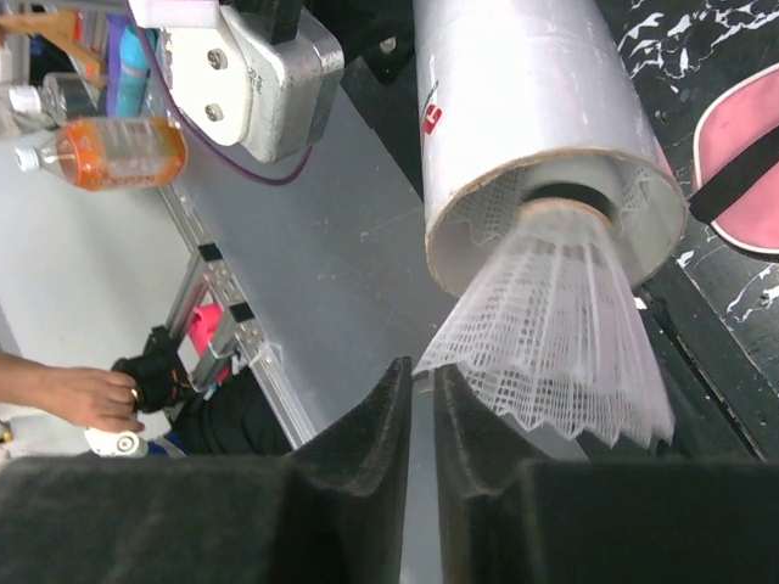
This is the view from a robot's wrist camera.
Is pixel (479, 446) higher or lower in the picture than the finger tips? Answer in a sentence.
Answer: In the picture, pixel (479, 446) appears lower than the finger tips.
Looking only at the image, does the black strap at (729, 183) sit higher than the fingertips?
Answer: Yes.
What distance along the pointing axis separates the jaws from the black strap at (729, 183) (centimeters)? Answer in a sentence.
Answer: The remaining forward travel before the fingers are even with the black strap at (729, 183) is 15.9 cm.
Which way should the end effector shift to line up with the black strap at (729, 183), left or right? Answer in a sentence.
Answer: To center on the black strap at (729, 183), the arm must translate right.
